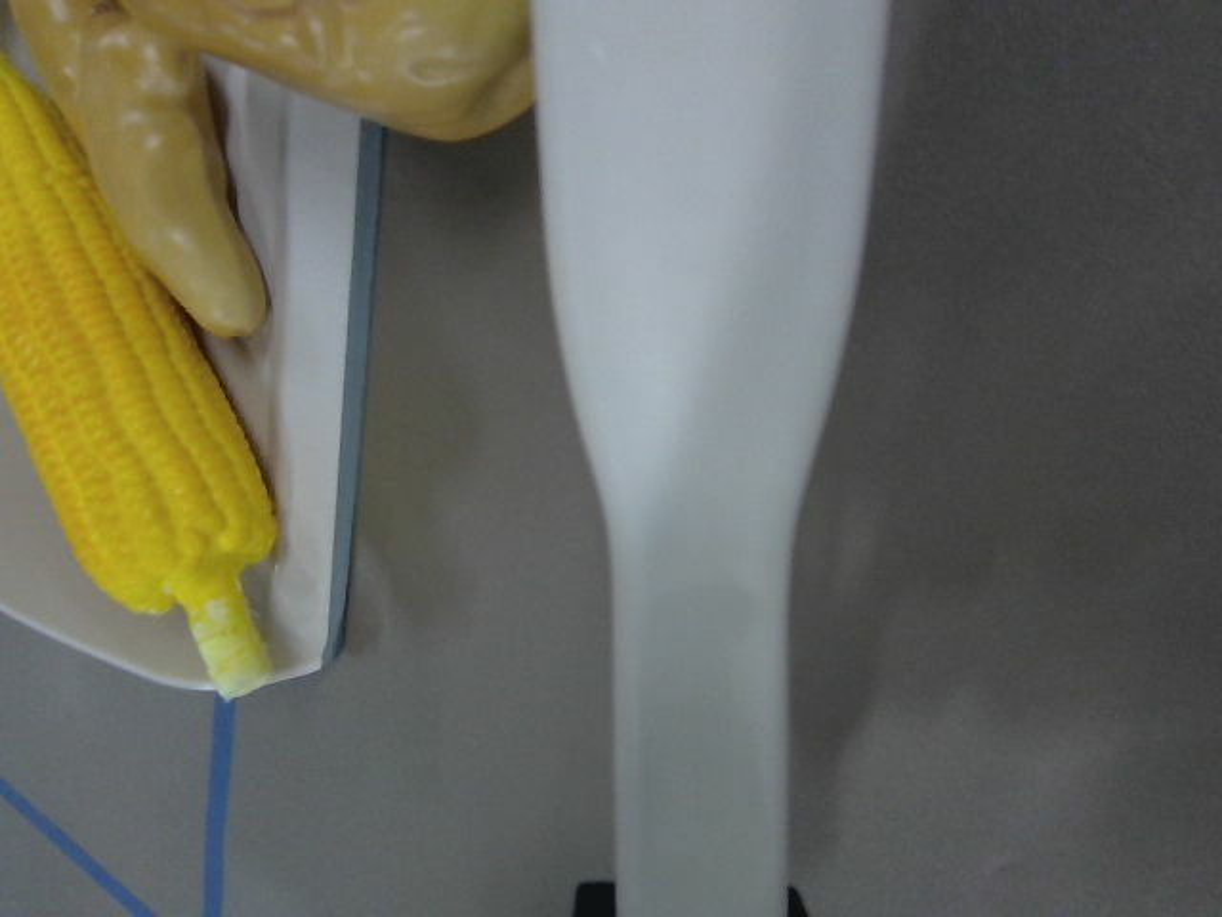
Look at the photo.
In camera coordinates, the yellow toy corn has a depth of 0.218m.
